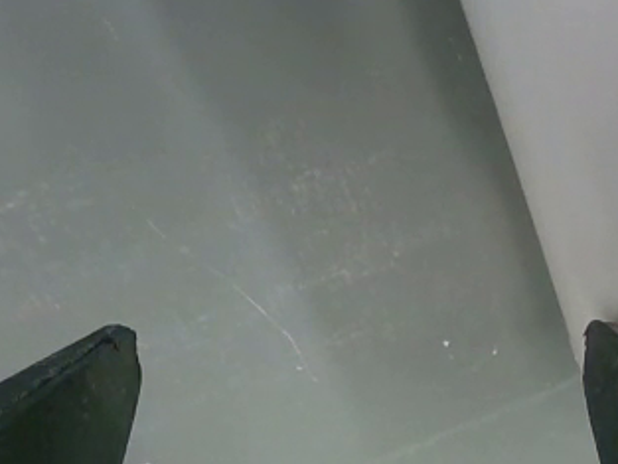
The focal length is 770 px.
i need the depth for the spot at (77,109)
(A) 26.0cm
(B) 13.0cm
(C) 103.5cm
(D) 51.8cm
A
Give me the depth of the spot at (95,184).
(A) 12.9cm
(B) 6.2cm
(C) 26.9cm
C
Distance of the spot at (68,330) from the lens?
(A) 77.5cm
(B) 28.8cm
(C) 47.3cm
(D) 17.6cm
B
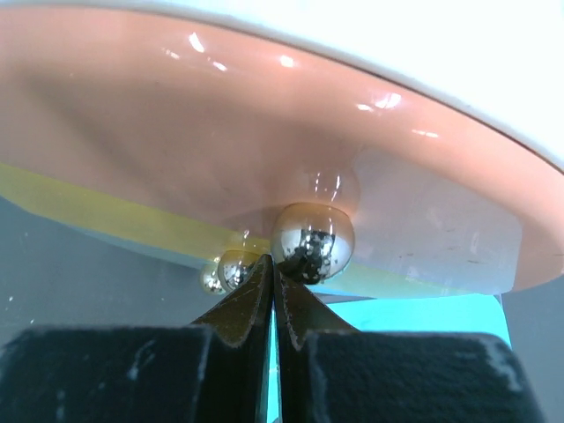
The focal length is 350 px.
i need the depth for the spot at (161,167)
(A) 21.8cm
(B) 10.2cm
B
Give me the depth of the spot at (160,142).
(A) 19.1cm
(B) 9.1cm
B
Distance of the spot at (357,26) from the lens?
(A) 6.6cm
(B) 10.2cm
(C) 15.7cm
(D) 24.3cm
A
